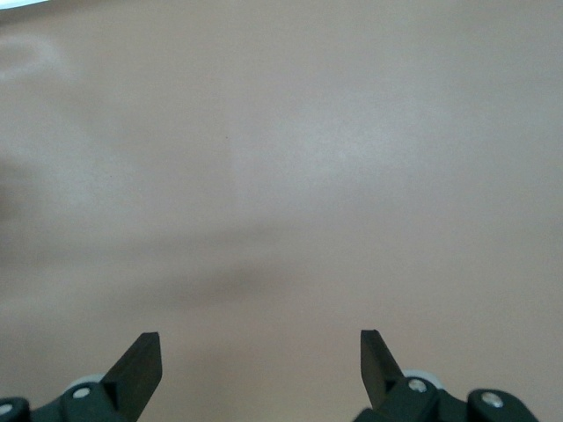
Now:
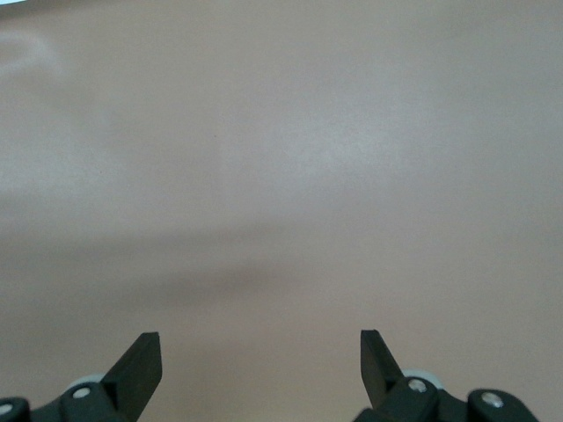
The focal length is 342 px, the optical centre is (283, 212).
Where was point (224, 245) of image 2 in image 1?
[238, 249]
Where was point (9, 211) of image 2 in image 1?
[17, 218]
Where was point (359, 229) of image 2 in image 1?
[375, 229]
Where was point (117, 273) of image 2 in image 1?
[128, 279]
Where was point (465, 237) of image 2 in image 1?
[484, 236]
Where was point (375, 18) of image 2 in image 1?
[388, 14]
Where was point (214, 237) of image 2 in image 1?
[227, 241]
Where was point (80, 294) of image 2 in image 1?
[91, 302]
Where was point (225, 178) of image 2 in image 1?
[238, 179]
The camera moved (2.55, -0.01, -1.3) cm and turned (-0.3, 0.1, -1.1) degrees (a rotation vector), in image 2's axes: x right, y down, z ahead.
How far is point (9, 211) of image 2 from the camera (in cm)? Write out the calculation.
In image 1: (17, 218)
Lens distortion: small
With the camera's turn undone = (17, 218) rotated by (0.3, -0.1, 1.1) degrees = (16, 211)
Parallax in x = 16 − 9 = 7 px, too small to triangulate
Depth ≈ 64.9 cm
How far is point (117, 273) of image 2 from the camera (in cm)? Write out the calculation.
In image 1: (128, 279)
Lens distortion: small
With the camera's turn undone = (128, 279) rotated by (0.3, -0.1, 1.1) degrees = (126, 274)
Parallax in x = 126 − 117 = 9 px, too small to triangulate
Depth ≈ 66.2 cm
